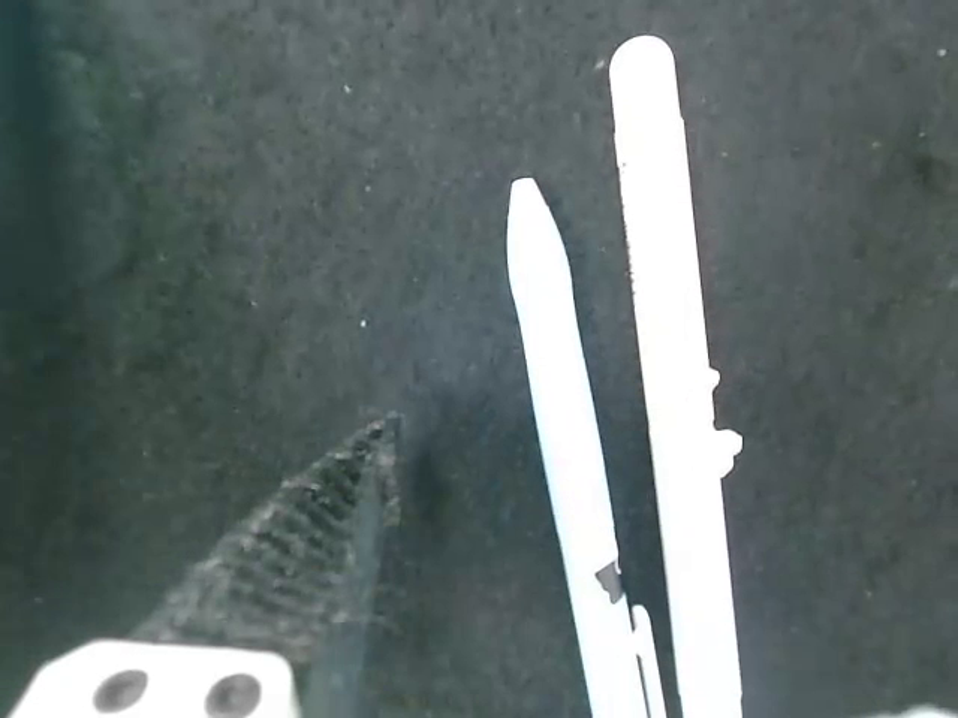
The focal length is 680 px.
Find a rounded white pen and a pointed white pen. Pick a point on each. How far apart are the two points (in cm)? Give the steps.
Rounded white pen: pixel (666, 299), depth ≈ 13.5 cm
Pointed white pen: pixel (557, 406), depth ≈ 13.4 cm
Gap across the image ≈ 3.0 cm
Depth gap = 13.5 - 13.4 = 0.1 cm
Distance = sqrt(gap across the image^2 + depth gap^2) = sqrt(3.0^2 + 0.1^2) = 3.0 cm
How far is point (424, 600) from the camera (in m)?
0.139
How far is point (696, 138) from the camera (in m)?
0.135
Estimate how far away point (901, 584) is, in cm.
14.5
